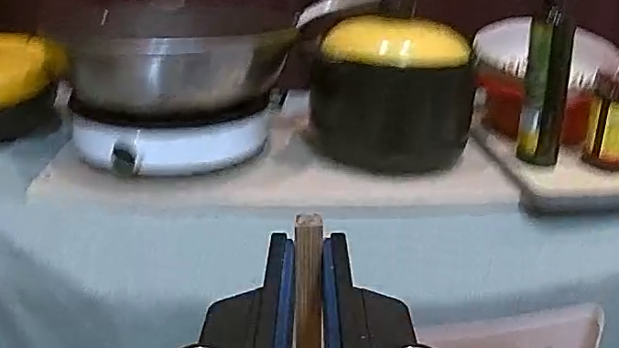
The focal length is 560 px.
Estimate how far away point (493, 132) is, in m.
0.82
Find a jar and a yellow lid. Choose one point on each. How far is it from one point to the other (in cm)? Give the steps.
Jar: at (616, 93), depth ~ 64.6 cm
Yellow lid: at (362, 39), depth ~ 66.6 cm
Offset across the image ~ 33.7 cm
Depth offset = 66.6 - 64.6 = 2.0 cm
Distance = sqrt(offset across the image**2 + depth offset**2) = sqrt(33.7**2 + 2.0**2) = 33.8 cm
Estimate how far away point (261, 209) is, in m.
0.61
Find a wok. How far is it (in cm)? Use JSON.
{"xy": [158, 56], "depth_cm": 56.3}
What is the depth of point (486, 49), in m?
0.82
